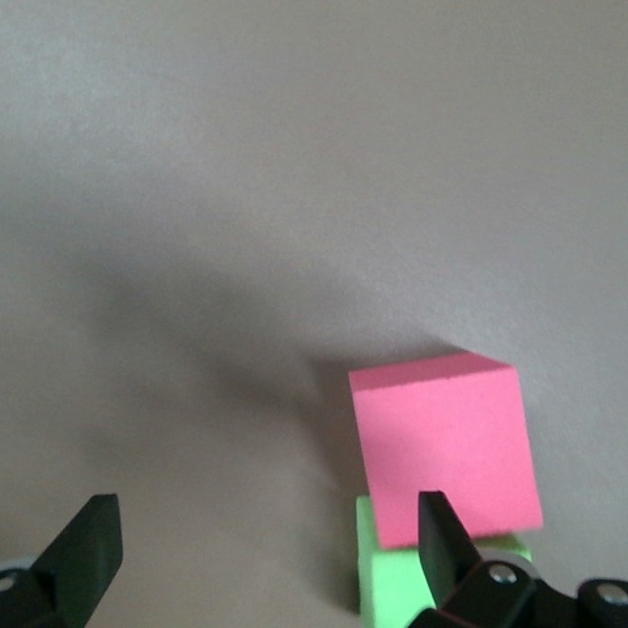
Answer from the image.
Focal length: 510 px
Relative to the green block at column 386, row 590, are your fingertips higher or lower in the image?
higher
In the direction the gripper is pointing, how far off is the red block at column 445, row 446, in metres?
0.025 metres
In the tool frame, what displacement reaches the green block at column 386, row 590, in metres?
right: 0.041 metres / down: 0.041 metres / forward: 0.012 metres
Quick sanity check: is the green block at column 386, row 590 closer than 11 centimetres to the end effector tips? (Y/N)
Y
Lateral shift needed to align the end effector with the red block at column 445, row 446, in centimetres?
right: 6.4 centimetres
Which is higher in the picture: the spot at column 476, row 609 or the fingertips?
the fingertips
